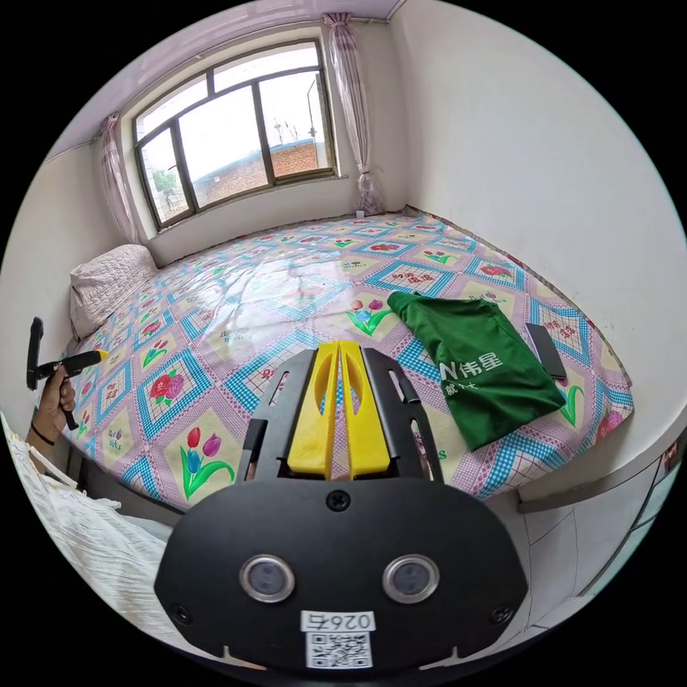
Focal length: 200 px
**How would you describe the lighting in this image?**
The room is brightly lit by daylight, which leaves the outdoor view somewhat overexposed and creates a glare on the patterned cover.

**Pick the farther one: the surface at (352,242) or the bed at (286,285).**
surface at (352,242)

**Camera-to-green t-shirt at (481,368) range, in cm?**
37.0

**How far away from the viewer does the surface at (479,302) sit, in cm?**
49.4

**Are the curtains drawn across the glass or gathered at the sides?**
The curtains are gathered at the sides.

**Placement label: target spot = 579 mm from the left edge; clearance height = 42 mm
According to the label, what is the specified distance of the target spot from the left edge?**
The label specifies 579 mm from the left edge.

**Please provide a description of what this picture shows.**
A fisheye view shows a black gripper with yellow jaws in front of a wide sleeping platform with a colourful patterned cover, on which a green garment and a dark phone-like object rest, while a hand holds another device at the left.

